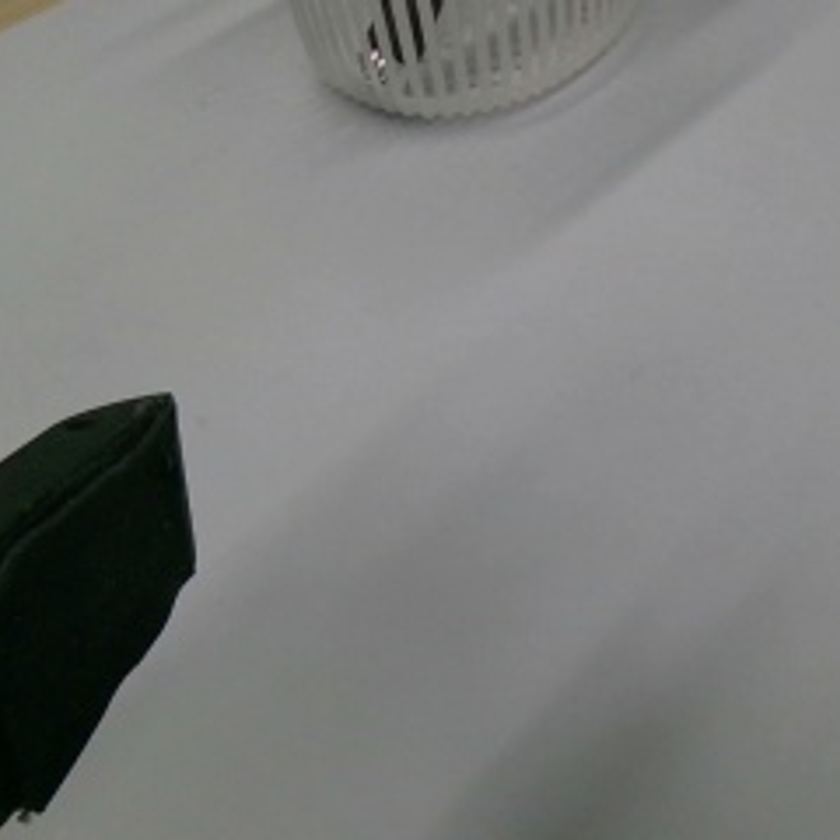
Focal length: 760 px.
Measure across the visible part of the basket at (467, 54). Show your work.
True span ≈ 9.8 cm
Edges: (309, 59), (600, 59)
Span in pixels = 600 - 309 = 291 px
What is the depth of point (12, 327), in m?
0.215
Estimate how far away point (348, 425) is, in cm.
19.0
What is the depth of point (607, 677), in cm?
15.3
